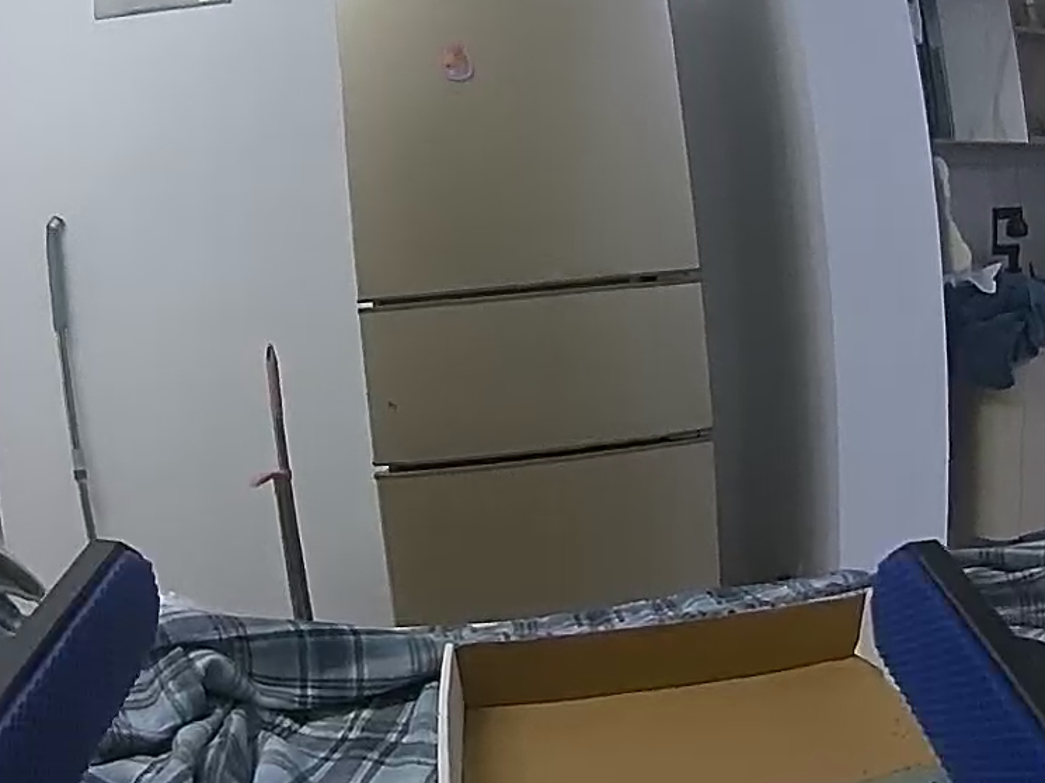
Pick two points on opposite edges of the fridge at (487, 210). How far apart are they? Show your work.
True span ≈ 51.3 cm
Endpoints: (353, 224), (689, 190)
Apparent span = √((689 - 353)² + (224 - 190)²) = 338 px
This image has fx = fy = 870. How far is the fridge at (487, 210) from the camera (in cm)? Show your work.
Distance = focal length · true span / apparent span = 870 · 51.3 / 338 = 132.0 cm
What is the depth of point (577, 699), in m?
0.426
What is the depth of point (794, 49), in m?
1.448
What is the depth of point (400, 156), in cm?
126.4
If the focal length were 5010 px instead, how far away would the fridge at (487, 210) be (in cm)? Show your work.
Distance = focal length · true span / apparent span = 5010 · 51.3 / 338 = 760.4 cm
